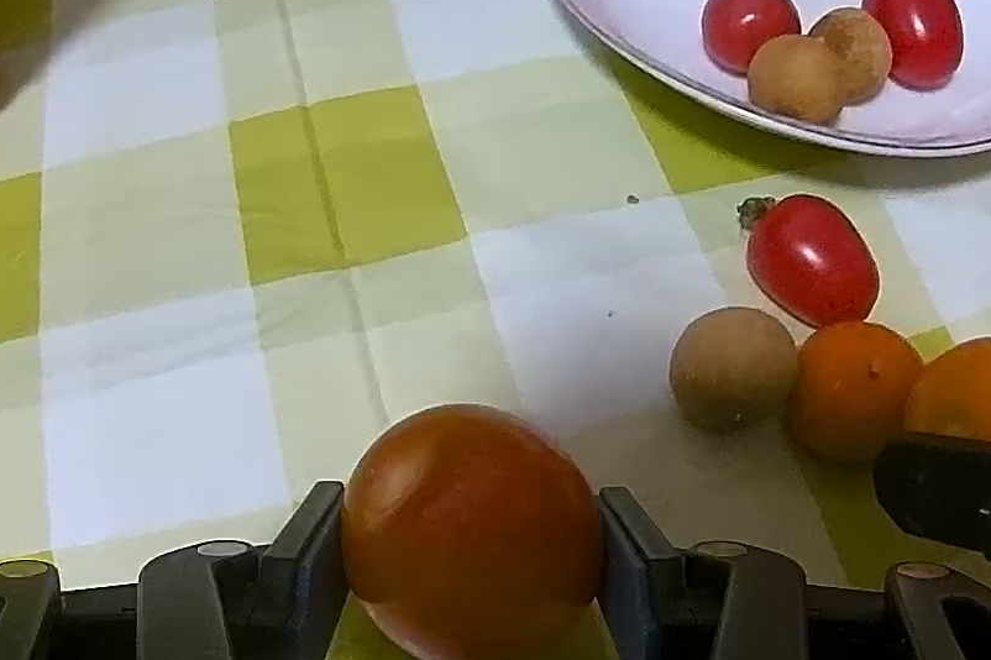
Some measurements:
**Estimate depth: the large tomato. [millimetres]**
126 mm

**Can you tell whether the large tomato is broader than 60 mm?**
no

